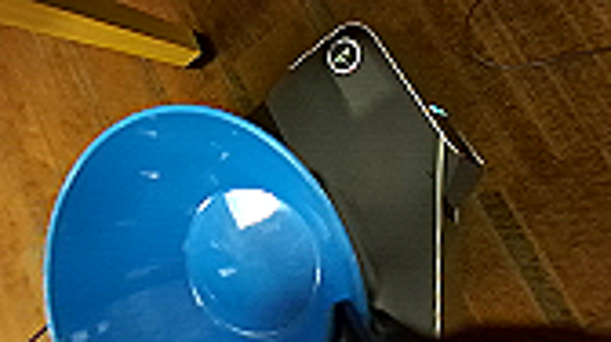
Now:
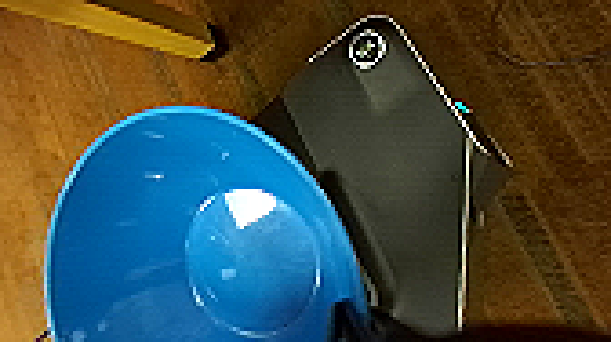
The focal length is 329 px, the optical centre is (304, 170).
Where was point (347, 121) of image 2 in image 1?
[328, 125]
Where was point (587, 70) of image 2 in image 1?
[555, 72]
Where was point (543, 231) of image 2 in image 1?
[519, 225]
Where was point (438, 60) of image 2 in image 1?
[416, 63]
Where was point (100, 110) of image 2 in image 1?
[89, 118]
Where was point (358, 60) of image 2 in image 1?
[336, 66]
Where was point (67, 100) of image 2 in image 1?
[56, 108]
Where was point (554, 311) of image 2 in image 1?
[533, 302]
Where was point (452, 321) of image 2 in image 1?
[431, 314]
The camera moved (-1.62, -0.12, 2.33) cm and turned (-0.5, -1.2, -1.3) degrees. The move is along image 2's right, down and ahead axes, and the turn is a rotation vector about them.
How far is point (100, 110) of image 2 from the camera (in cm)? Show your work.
Same point in image 1: (89, 118)
Lens distortion: small
With the camera's turn undone = (89, 118) rotated by (0.5, 1.2, 1.3) degrees = (100, 111)
Parallax in y = 111 - 110 = 1 px, too small to triangulate
Depth ~ 128.3 cm
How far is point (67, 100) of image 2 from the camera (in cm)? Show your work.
Same point in image 1: (56, 108)
Lens distortion: small
With the camera's turn undone = (56, 108) rotated by (0.5, 1.2, 1.3) degrees = (68, 101)
Parallax in x = 68 - 67 = 1 px, too small to triangulate
Depth ~ 137.7 cm
